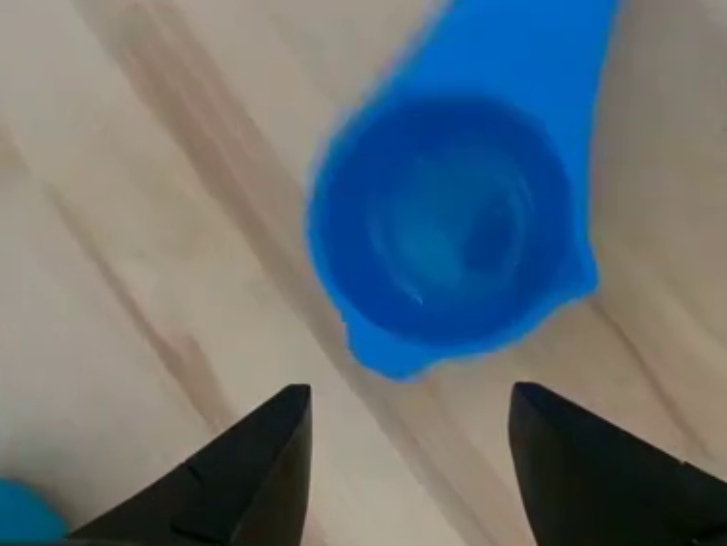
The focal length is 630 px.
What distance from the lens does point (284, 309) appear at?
19.3 centimetres

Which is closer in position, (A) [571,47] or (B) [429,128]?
(A) [571,47]

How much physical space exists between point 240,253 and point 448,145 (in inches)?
2.87

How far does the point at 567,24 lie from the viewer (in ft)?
0.46

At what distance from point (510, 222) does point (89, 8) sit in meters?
0.15

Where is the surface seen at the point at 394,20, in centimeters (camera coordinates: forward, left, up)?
(18.3, -0.9, 7.2)

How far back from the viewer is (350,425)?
0.19 m

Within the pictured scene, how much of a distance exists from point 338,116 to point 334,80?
1.1cm

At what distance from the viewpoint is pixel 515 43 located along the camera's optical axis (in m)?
0.14

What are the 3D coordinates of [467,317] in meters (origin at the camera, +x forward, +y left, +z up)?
(0.157, -0.026, -0.011)

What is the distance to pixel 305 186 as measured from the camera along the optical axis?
0.19 m

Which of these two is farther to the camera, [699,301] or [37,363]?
[37,363]

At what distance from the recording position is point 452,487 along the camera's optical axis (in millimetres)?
182

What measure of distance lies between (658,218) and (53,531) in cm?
21.4

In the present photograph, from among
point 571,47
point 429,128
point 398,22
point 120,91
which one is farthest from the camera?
point 120,91

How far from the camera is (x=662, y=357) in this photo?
0.548 feet

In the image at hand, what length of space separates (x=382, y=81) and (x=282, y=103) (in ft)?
0.10

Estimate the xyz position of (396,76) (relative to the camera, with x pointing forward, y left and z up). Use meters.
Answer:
(0.150, -0.008, 0.046)

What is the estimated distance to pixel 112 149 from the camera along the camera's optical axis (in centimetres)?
20.6

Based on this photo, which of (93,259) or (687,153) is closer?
(687,153)

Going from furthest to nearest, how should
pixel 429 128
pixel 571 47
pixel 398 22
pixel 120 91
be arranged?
pixel 120 91 → pixel 398 22 → pixel 429 128 → pixel 571 47

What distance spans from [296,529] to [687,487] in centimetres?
5.0

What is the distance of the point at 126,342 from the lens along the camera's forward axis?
0.679 feet
